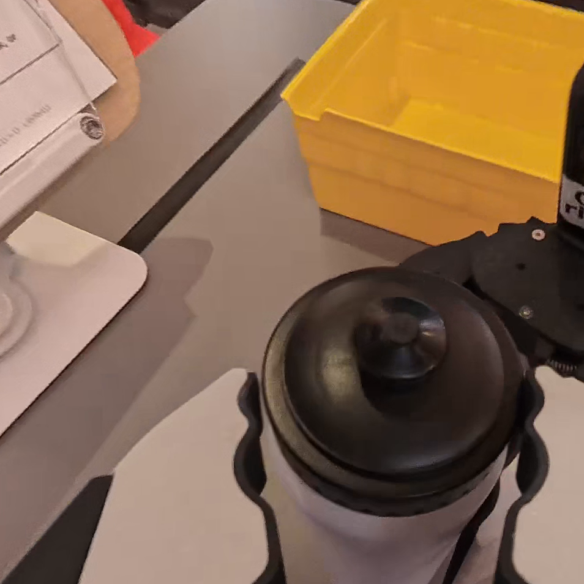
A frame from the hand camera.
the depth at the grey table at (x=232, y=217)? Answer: 48.1 centimeters
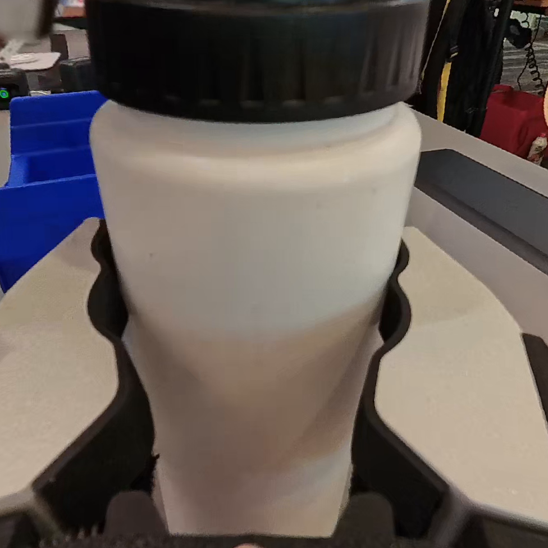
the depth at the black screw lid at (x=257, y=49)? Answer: 6.3 centimeters
